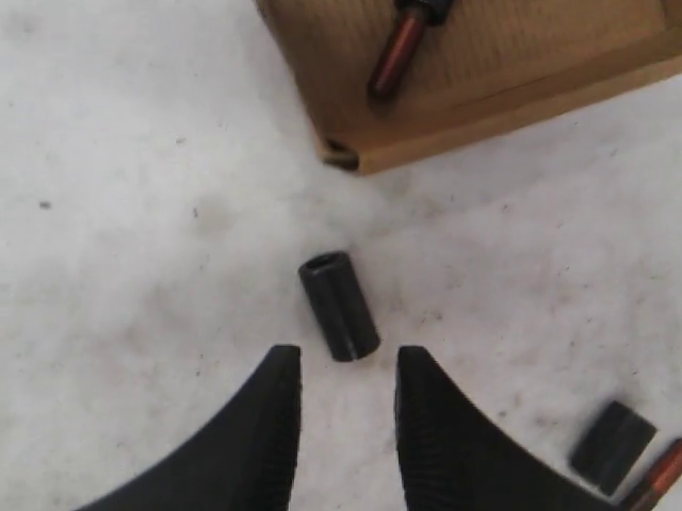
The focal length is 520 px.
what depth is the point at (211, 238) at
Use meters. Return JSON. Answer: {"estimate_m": 0.172}
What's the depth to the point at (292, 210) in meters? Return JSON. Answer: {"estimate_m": 0.178}
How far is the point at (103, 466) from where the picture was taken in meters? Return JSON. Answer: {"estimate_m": 0.173}
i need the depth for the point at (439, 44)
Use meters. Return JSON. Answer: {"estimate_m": 0.183}
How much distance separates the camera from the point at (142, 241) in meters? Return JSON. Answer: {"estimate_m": 0.167}
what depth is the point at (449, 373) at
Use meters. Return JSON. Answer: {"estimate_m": 0.199}
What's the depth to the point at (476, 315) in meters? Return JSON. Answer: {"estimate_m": 0.199}
